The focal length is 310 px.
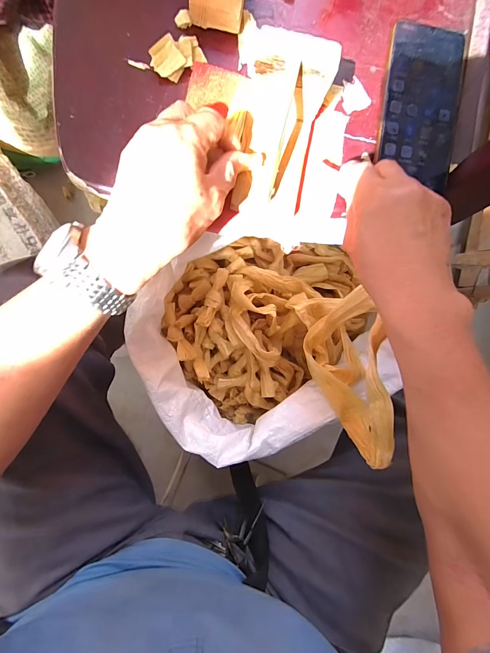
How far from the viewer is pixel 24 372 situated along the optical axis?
18.5 cm

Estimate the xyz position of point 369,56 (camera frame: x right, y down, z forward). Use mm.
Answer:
(123, -267, 309)

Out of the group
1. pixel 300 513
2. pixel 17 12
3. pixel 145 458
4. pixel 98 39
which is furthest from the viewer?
pixel 145 458

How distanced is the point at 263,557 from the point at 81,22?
0.569m

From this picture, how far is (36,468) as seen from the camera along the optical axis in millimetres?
281

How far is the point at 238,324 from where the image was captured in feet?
1.259

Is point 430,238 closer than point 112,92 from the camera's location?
Yes

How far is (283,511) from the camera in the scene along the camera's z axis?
0.396 m

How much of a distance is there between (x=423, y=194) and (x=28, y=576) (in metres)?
0.473

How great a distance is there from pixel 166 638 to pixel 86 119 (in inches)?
16.47

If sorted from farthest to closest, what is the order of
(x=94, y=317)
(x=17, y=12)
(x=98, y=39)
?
(x=17, y=12) > (x=98, y=39) > (x=94, y=317)

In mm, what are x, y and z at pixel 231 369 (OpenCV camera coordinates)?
(-19, 60, 432)

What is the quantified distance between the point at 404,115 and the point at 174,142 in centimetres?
24.1

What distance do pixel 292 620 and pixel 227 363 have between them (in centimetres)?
27.0

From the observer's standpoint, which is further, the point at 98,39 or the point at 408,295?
the point at 98,39

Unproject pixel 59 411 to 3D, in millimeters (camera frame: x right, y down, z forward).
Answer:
(-171, 79, 286)

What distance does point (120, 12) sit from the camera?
29.1 centimetres

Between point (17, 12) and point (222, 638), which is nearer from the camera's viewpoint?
point (222, 638)

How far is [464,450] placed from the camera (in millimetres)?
218

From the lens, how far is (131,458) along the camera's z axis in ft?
1.299

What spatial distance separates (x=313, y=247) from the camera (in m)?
0.470

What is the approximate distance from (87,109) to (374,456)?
42.5 cm

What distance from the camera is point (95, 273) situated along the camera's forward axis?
19.1cm
